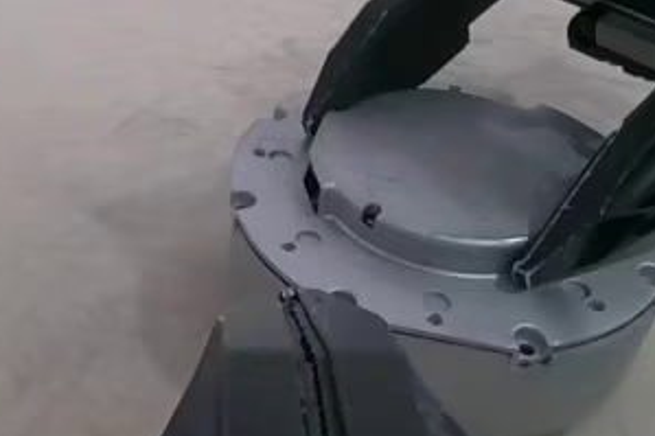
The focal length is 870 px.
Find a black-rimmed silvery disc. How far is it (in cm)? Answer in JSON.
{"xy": [399, 213], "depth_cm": 16.4}
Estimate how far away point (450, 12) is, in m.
0.204
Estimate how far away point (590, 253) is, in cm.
15.5
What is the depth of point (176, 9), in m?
0.341
